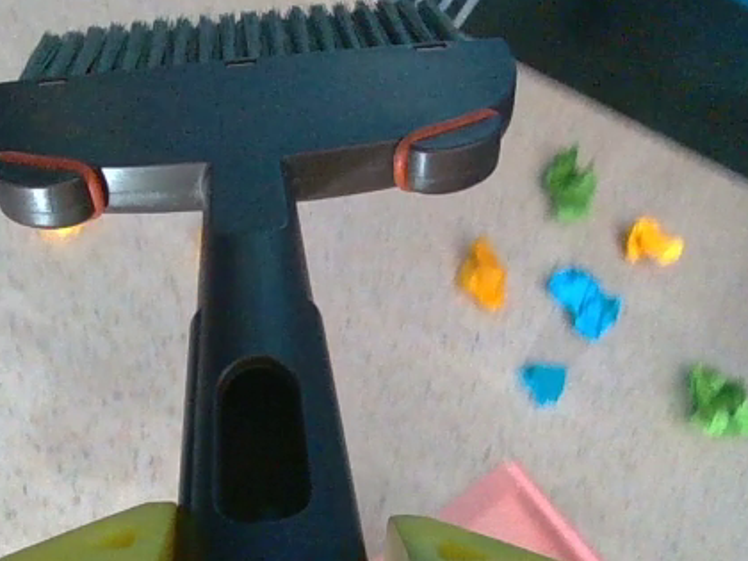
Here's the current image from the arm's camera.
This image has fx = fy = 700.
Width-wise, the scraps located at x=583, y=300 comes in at 3 cm.
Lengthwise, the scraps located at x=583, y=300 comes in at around 6 cm.
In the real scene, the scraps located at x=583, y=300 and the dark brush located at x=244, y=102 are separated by 43 cm, point to point.
